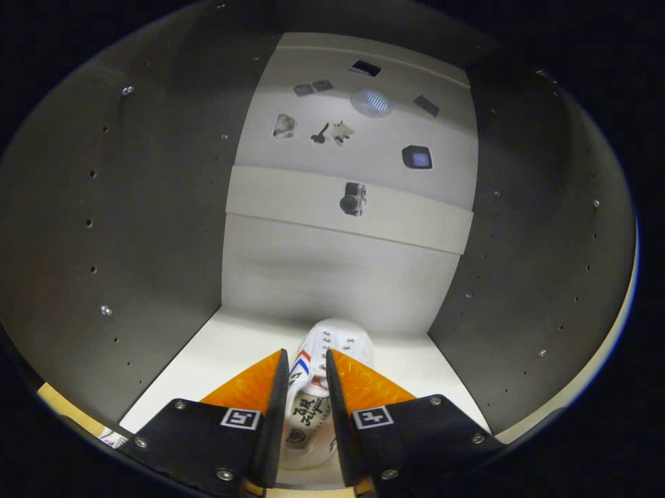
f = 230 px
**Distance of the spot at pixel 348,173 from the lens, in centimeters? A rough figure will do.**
27

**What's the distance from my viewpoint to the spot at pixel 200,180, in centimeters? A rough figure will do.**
19

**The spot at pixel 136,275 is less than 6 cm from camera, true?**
No

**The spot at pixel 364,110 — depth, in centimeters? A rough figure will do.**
25

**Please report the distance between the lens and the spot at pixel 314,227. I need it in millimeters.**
276

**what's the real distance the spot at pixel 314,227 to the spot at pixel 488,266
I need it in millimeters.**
225

